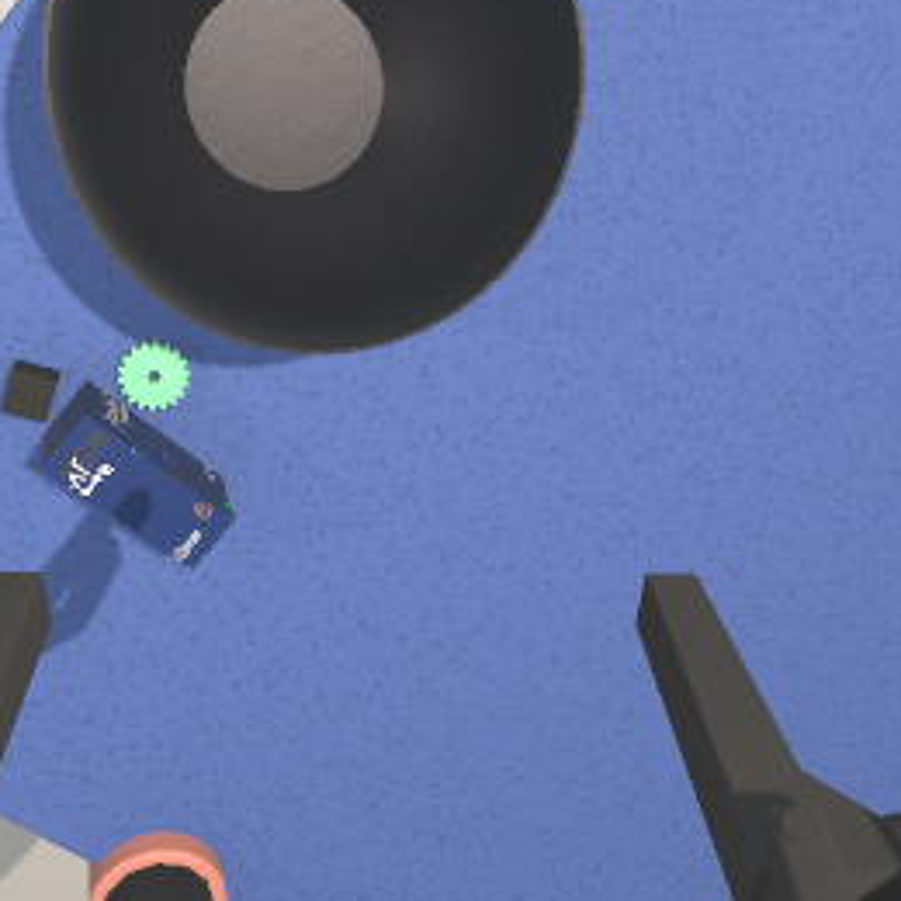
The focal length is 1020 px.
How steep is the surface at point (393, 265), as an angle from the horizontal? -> 60 degrees
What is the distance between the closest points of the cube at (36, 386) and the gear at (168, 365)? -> 3.1 cm
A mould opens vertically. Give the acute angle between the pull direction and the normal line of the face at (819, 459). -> 0 degrees
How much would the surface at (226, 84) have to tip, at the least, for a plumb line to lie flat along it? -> 90 degrees
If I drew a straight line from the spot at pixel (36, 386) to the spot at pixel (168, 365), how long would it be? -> 7.2 cm
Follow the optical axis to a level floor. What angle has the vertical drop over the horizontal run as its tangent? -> 64 degrees
